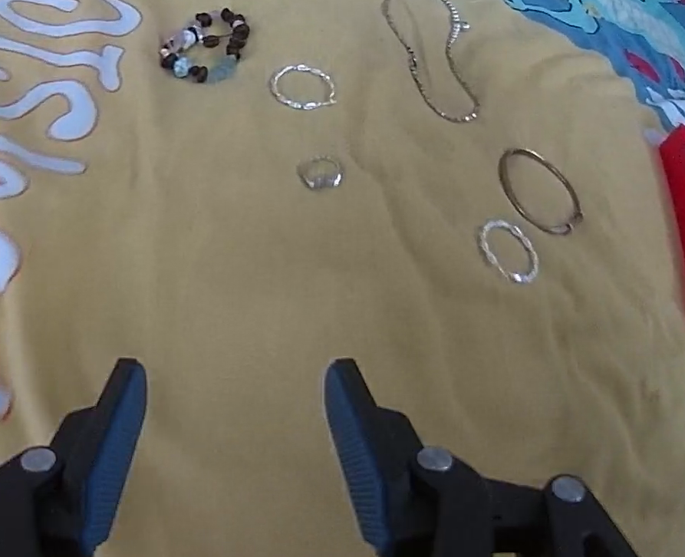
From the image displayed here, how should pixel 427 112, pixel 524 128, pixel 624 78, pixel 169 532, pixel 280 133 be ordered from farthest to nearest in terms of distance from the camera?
1. pixel 624 78
2. pixel 524 128
3. pixel 427 112
4. pixel 280 133
5. pixel 169 532

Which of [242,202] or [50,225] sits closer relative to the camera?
[50,225]

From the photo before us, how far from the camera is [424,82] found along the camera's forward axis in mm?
297

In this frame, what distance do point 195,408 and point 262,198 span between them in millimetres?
103

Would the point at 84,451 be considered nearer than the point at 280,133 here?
Yes

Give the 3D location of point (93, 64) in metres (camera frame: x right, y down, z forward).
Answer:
(-0.137, -0.123, 0.220)

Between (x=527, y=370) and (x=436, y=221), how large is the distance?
0.293 feet

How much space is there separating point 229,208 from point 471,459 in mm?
154

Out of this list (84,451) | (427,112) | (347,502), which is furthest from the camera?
(427,112)

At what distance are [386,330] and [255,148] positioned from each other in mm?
111

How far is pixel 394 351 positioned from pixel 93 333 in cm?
12.2

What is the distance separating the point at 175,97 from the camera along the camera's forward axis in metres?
0.230

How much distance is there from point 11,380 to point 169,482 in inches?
2.69

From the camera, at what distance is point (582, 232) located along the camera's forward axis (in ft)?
0.927

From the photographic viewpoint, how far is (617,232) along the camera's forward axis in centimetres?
29.6

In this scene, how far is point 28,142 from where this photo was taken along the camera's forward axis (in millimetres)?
183

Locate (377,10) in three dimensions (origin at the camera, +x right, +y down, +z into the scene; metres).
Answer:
(0.036, -0.204, 0.323)

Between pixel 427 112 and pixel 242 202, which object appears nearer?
pixel 242 202

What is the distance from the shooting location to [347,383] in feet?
0.362

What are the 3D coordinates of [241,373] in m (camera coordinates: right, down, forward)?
(-0.037, 0.036, 0.172)

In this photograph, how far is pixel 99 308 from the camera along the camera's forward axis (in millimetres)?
163

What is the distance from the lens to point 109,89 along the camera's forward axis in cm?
21.7

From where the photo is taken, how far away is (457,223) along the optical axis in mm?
247
